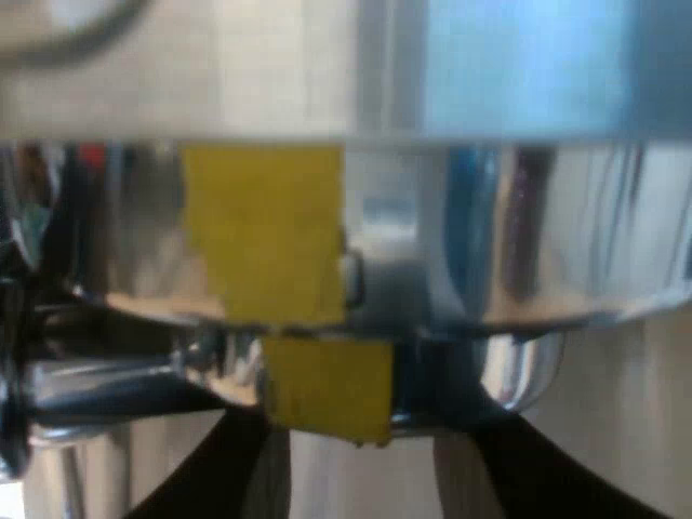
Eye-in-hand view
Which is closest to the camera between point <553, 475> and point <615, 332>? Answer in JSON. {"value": "point <553, 475>"}
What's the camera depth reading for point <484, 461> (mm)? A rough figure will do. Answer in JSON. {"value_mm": 81}
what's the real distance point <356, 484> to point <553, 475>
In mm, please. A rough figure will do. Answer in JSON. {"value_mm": 102}
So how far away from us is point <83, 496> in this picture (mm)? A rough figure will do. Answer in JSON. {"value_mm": 173}
